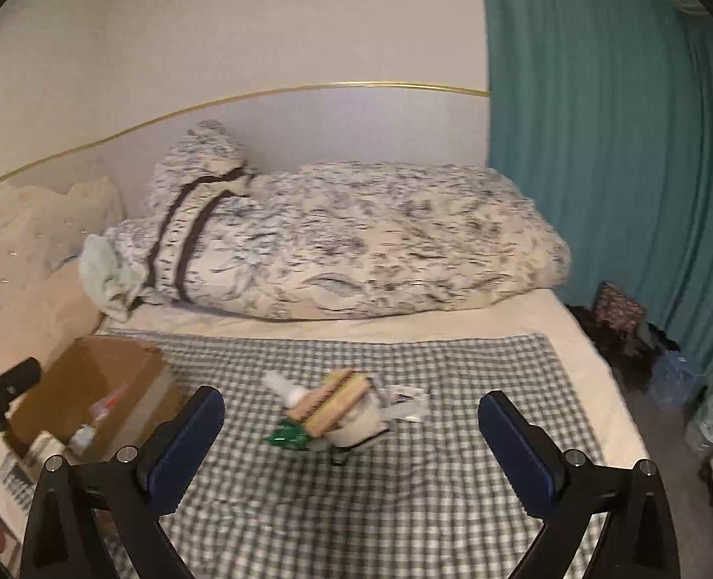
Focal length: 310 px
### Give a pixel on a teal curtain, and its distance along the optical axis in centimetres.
(600,167), 109 cm

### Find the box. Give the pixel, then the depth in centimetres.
(105,381), 43 cm

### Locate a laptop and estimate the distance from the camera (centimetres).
I don't see any laptop in this image.

